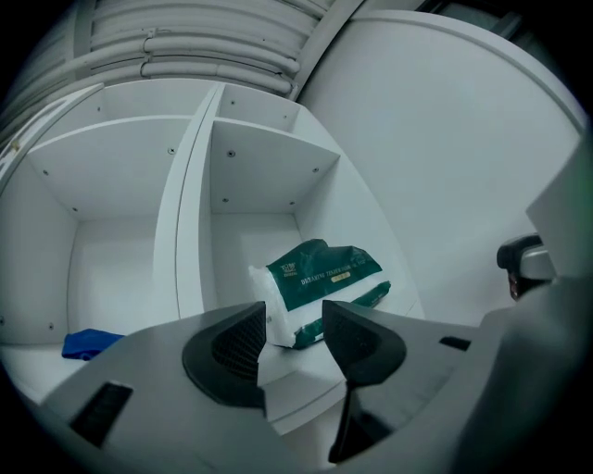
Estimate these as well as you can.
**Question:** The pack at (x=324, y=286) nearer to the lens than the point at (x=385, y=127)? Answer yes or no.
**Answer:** Yes.

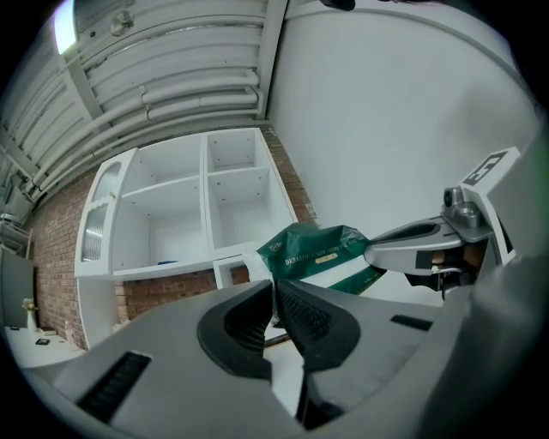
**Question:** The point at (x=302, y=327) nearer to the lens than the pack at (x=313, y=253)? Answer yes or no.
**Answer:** Yes.

